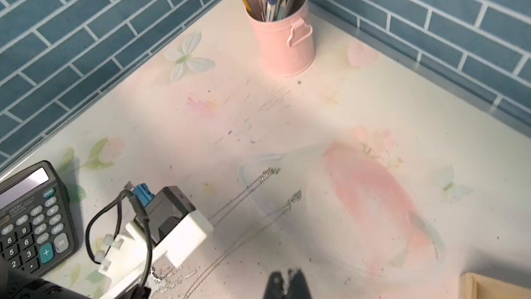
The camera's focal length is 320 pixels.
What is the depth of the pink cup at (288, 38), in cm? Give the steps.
Actual size ≈ 8.4 cm
Edges: (260, 47), (312, 31)
Apparent size = √((312 - 260)² + (47 - 31)²) = 54 px
Depth = focal length × actual size / apparent size = 320 × 8.4 / 54 = 49.8 cm
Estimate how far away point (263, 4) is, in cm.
40.4
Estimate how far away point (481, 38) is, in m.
0.402
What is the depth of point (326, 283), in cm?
37.3
